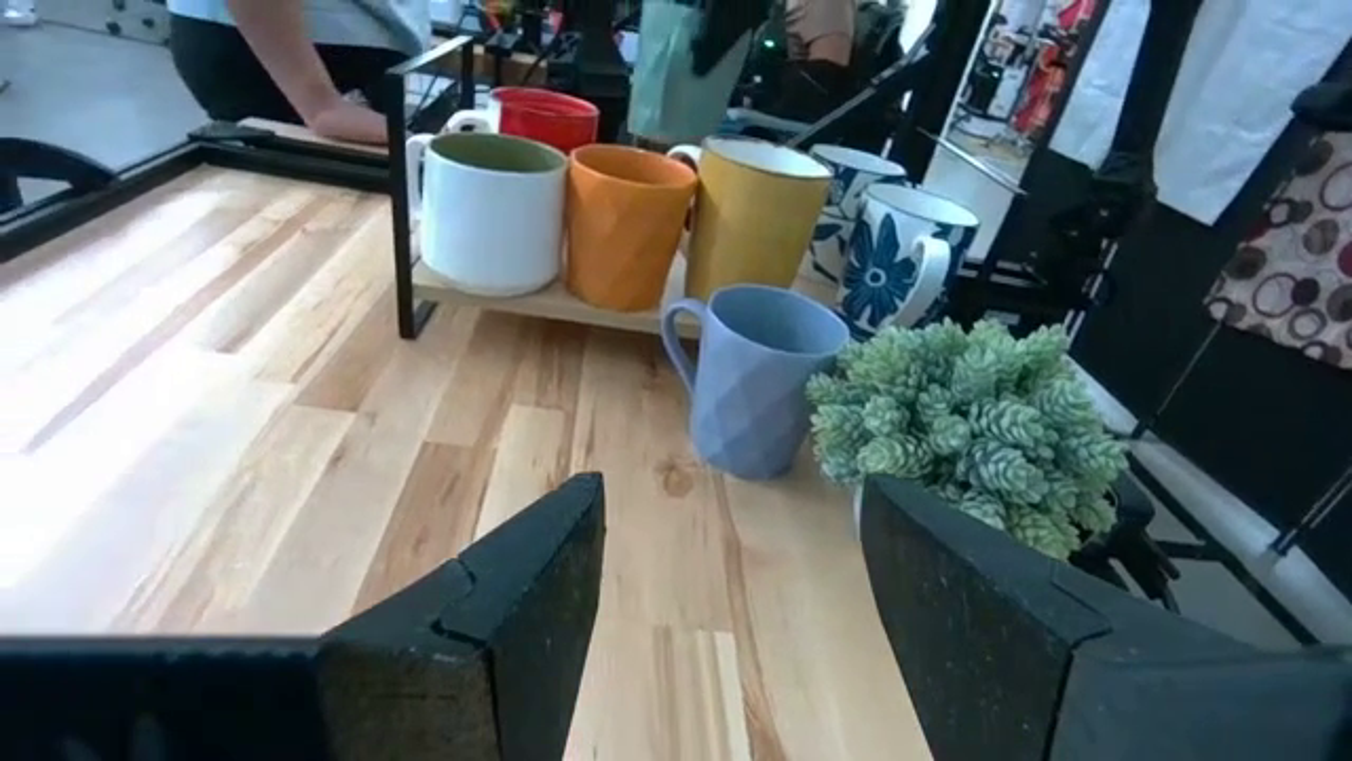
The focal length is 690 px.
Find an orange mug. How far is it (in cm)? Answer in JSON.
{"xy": [630, 187], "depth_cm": 44.1}
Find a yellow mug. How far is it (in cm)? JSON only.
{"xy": [763, 180], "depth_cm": 44.4}
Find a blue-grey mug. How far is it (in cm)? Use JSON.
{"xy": [748, 368], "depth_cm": 39.3}
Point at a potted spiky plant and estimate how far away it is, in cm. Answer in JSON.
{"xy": [955, 411], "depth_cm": 33.3}
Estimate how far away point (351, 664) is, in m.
0.04
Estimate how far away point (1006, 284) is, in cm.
82.2
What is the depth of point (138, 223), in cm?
56.9
